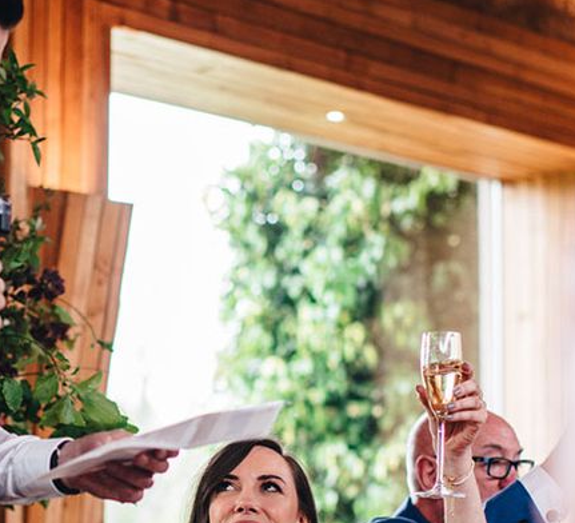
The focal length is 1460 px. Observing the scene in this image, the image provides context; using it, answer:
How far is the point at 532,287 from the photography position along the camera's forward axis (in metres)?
6.81

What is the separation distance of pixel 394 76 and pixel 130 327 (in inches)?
77.8

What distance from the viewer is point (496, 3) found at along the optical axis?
6.03m

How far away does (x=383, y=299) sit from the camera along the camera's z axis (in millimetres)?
7909

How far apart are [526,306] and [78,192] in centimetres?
307

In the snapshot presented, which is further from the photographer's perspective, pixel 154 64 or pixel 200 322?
pixel 200 322

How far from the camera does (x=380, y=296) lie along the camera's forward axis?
7.92 meters

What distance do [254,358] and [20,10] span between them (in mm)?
5633

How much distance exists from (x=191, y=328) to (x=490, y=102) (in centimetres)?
220

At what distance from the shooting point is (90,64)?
175 inches

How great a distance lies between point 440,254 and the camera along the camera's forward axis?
7806 mm

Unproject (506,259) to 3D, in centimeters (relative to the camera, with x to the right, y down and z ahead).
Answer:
(103, -1, 694)

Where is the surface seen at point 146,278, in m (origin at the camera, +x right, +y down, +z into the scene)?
(-0.68, 0.08, 6.96)

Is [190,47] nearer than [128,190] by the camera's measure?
Yes

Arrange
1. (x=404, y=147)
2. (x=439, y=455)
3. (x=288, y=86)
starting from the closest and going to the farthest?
(x=439, y=455) < (x=288, y=86) < (x=404, y=147)

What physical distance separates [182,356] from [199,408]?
286 millimetres

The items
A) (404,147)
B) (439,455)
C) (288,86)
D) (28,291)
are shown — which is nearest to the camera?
(439,455)

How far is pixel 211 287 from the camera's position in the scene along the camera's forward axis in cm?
768

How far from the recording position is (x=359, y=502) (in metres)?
7.53

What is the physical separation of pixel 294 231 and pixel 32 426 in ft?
14.1

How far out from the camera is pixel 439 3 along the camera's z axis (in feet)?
18.8

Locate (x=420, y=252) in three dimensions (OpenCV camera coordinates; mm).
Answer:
(716, -46, 7866)

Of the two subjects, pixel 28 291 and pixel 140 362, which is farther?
pixel 140 362
